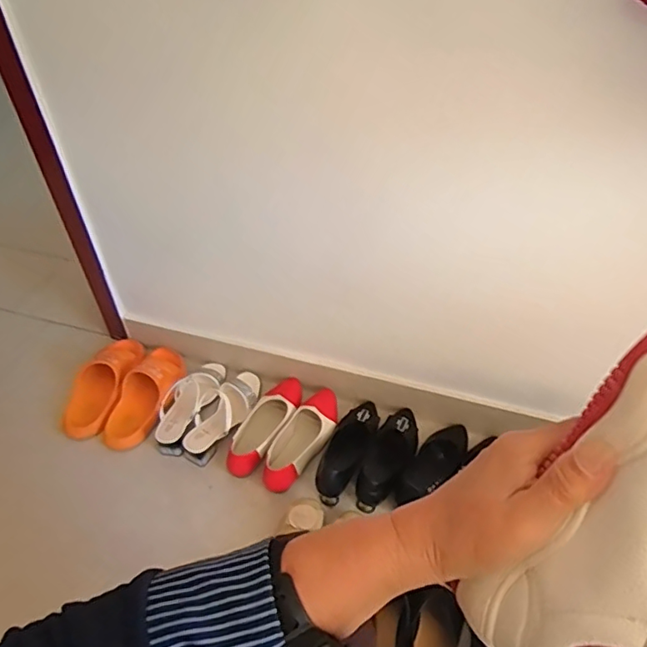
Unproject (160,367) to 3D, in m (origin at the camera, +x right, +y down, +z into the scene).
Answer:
(-0.353, 0.095, 1.192)

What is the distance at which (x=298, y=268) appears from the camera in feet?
3.948

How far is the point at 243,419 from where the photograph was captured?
3.657ft

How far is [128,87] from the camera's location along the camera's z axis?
946 millimetres

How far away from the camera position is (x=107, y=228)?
111.4cm

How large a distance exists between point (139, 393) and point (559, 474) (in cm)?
102.1

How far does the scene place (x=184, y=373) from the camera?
120.5cm

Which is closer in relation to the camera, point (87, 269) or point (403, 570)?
point (403, 570)

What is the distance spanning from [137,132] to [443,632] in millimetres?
969

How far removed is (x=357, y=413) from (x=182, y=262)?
0.491 m

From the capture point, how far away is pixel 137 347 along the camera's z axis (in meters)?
1.271

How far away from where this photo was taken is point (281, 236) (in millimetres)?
1183

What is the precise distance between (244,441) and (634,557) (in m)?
0.912

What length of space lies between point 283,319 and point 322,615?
95.0cm

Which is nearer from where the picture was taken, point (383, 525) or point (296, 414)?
point (383, 525)

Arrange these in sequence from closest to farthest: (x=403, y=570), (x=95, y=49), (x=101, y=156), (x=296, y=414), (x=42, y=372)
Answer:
(x=403, y=570), (x=95, y=49), (x=101, y=156), (x=296, y=414), (x=42, y=372)

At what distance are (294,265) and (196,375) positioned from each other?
318 mm

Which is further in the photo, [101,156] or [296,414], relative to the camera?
[296,414]

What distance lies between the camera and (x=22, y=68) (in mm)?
830

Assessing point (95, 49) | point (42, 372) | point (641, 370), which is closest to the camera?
point (641, 370)

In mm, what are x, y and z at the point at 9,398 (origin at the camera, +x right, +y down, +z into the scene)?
(-691, 164, 1212)

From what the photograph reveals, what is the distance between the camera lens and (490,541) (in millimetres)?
275

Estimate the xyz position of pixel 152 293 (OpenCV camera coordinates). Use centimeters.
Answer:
(-37.4, -6.7, 120.9)
